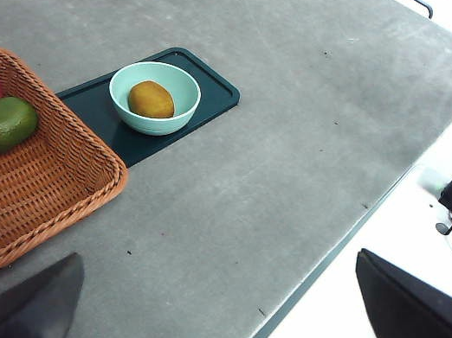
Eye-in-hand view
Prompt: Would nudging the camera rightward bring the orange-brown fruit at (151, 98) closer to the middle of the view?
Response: No

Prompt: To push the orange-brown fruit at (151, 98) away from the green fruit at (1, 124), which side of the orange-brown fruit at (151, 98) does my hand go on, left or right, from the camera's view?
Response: Left

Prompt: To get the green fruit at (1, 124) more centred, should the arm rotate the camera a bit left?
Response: Yes

